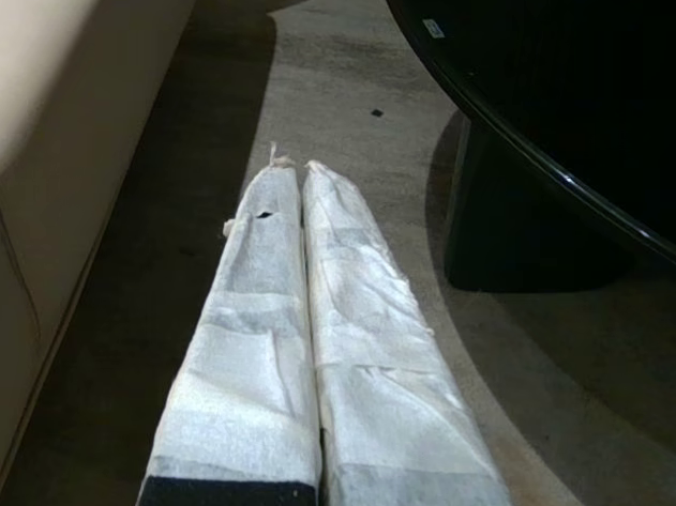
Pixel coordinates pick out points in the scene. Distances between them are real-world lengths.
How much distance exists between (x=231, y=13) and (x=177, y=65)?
0.194 meters

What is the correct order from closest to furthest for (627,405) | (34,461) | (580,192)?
(580,192), (34,461), (627,405)

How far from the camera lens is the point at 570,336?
93.0cm

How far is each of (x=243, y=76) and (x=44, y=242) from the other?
2.316 ft

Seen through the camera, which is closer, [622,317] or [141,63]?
[141,63]

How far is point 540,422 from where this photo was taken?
33.33 inches

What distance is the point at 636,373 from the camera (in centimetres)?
90.8

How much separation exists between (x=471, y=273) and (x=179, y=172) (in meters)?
0.438

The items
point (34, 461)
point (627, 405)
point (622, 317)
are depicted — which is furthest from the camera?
point (622, 317)

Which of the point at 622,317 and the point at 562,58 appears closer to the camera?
the point at 562,58

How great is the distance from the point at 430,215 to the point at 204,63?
48.4 centimetres

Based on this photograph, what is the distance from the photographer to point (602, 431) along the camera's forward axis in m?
0.852

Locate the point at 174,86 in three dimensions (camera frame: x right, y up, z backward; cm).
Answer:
(-27.9, 28.2, -113.3)

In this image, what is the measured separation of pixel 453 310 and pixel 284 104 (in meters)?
0.452

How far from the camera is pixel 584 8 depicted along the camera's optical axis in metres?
0.614

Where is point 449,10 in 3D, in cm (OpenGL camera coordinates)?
(8.9, 20.1, -58.4)

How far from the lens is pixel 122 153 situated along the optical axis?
0.730 metres

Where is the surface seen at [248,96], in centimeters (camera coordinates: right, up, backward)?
(-15.4, 26.1, -114.2)

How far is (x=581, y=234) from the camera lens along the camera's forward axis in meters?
0.857

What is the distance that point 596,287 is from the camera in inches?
38.44

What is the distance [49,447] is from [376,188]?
1.897ft

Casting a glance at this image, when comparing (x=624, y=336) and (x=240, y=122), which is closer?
(x=624, y=336)

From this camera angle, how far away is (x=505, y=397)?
0.859 metres
